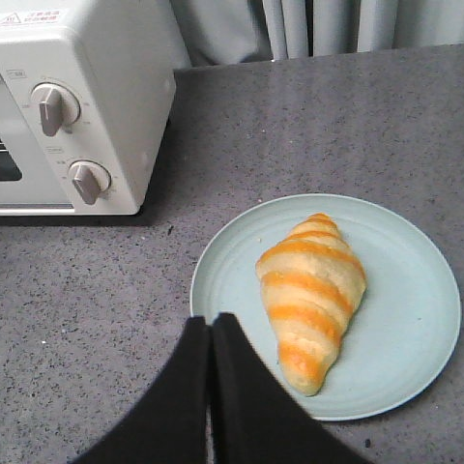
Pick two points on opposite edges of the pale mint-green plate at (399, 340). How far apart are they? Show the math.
Real span ≈ 19.7 cm
Opposite edges: (240, 215), (432, 380)
Span in the image = √((432 - 240)² + (380 - 215)²) = 253 px
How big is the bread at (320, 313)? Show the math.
Real span ≈ 11.3 cm
Opposite edges: (297, 225), (333, 362)
Span in the image = √((333 - 297)² + (362 - 225)²) = 142 px
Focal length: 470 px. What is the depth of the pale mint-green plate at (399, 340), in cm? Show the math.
Distance = focal length × real span / span in the image = 470 × 19.7 / 253 = 36.6 cm
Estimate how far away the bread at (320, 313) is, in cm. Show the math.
Distance = focal length × real span / span in the image = 470 × 11.3 / 142 = 37.4 cm
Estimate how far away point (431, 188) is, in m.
0.45
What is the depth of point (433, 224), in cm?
42.1
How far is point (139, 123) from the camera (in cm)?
43.7
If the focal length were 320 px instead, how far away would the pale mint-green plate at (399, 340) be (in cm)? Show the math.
Distance = focal length × real span / span in the image = 320 × 19.7 / 253 = 24.9 cm
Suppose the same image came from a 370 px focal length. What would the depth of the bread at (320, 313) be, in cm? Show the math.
Distance = focal length × real span / span in the image = 370 × 11.3 / 142 = 29.4 cm
